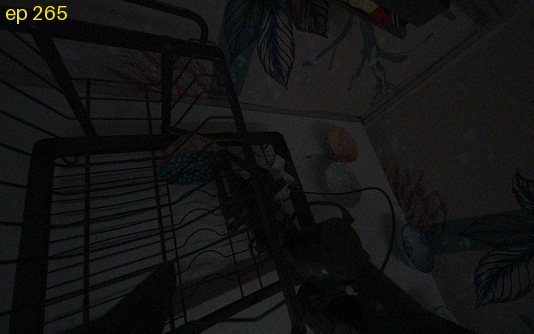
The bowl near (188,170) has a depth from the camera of 30.6 cm.
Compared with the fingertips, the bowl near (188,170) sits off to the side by 12.4 cm to the left.
